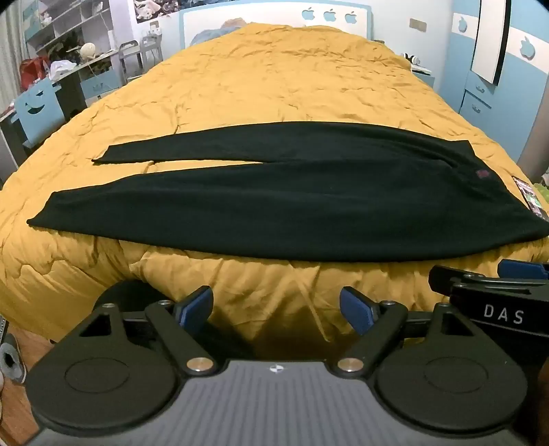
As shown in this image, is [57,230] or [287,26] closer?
[57,230]

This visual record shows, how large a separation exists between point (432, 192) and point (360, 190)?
0.119 metres

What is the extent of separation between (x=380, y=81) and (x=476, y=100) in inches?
50.68

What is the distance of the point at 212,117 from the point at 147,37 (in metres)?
1.630

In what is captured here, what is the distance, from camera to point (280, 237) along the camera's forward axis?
293mm

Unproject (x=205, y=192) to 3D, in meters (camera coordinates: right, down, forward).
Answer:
(-0.095, -0.046, 0.332)

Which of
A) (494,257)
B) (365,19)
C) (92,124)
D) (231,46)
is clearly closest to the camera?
(494,257)

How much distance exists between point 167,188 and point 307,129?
338 mm

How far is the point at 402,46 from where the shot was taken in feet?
5.256

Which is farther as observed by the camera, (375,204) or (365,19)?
(365,19)

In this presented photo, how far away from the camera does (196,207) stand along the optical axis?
31.7cm

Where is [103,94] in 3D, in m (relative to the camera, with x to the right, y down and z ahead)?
(-1.459, -1.121, 1.582)

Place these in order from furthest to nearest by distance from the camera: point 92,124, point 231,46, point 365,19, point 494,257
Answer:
point 365,19 > point 231,46 > point 92,124 > point 494,257

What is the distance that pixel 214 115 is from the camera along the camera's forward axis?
0.625m

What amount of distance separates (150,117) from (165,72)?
52.6 cm

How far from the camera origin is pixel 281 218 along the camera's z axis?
0.308 meters

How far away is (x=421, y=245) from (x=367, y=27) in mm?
2098

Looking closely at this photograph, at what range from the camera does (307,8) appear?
1.434 m

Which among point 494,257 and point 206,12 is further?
point 206,12

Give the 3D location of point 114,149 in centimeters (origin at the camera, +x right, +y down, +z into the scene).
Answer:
(-40.1, -19.4, 52.7)

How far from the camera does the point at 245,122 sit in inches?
22.85

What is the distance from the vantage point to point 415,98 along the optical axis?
0.778m

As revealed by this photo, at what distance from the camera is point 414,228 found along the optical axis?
0.297m
